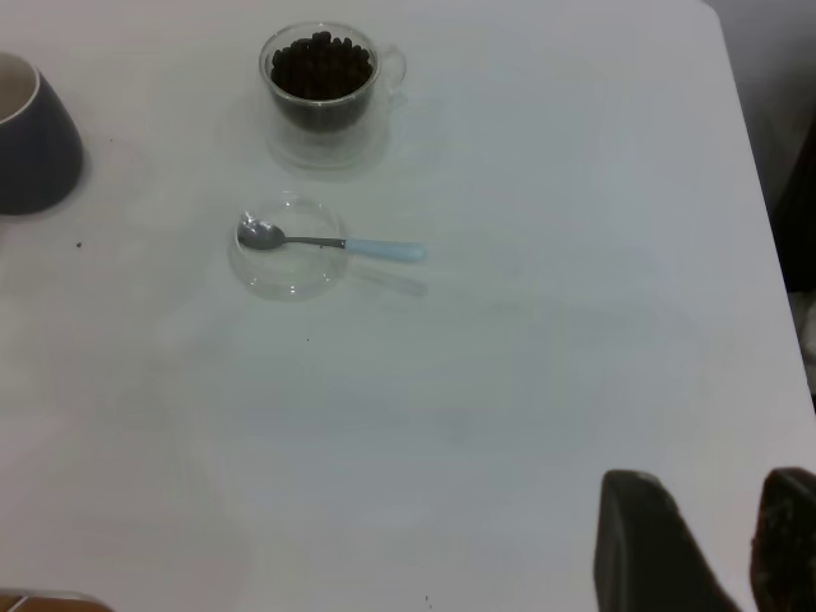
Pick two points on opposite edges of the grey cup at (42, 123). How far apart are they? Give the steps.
Physical size: about 9.8 cm
Edges: (42, 73), (42, 211)
Size in pixels = 211 - 73 = 138 px
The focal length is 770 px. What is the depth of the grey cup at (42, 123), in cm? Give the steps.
Distance from the camera = focal length * physical size / size in pixels = 770 * 9.8 / 138 = 54.7 cm
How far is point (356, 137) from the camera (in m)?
0.606
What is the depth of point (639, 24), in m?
0.701
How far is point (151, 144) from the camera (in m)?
0.610
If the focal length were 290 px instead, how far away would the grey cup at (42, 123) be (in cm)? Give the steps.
Distance from the camera = focal length * physical size / size in pixels = 290 * 9.8 / 138 = 20.6 cm
